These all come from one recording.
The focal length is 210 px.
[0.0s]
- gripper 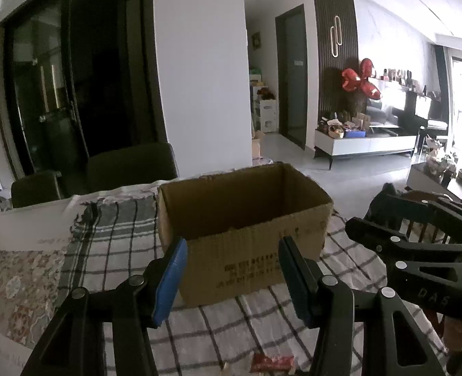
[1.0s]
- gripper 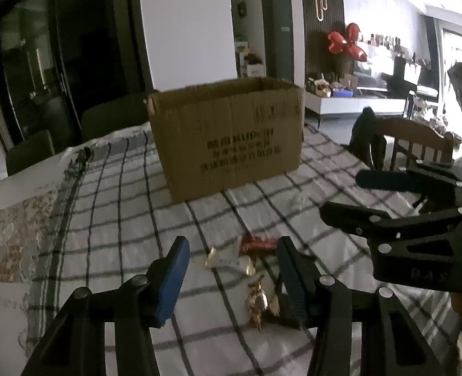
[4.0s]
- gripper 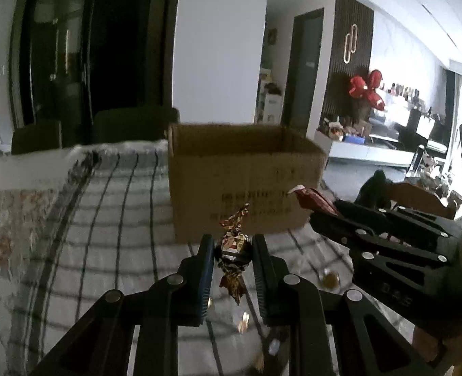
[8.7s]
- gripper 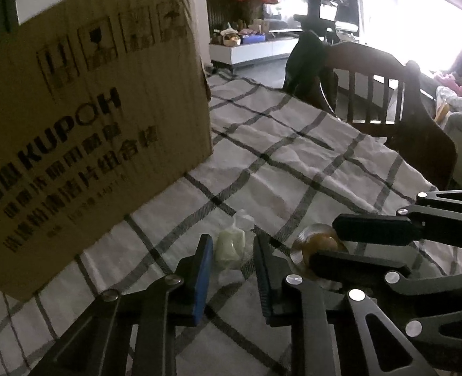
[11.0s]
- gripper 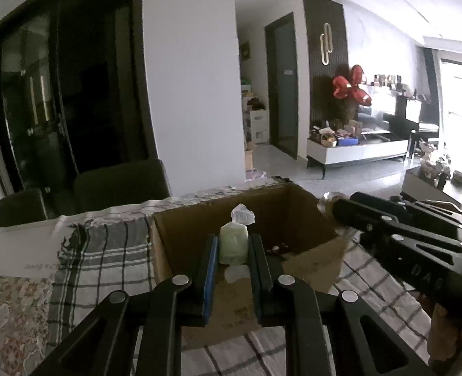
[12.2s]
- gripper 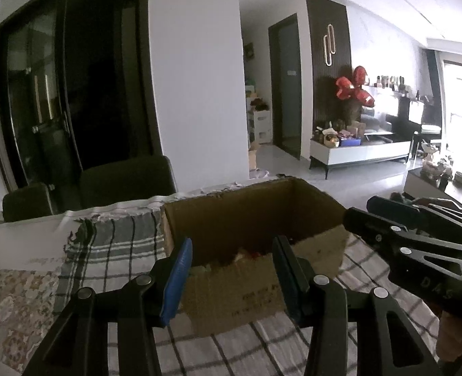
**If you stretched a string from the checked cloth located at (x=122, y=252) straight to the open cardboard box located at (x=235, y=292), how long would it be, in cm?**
32.4 cm

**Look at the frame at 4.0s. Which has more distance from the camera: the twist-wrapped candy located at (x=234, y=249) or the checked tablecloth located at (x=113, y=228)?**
The checked tablecloth

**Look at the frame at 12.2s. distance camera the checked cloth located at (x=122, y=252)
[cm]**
41.3 cm

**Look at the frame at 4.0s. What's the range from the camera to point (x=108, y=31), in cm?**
101.4 cm

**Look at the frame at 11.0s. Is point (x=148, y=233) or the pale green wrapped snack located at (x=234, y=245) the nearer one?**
The pale green wrapped snack located at (x=234, y=245)

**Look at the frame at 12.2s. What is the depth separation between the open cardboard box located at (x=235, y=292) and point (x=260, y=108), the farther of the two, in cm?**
331.8 cm

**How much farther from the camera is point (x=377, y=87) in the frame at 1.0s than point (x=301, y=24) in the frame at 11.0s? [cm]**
57.3 cm

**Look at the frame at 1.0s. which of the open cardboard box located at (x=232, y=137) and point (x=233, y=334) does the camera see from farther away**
The open cardboard box located at (x=232, y=137)

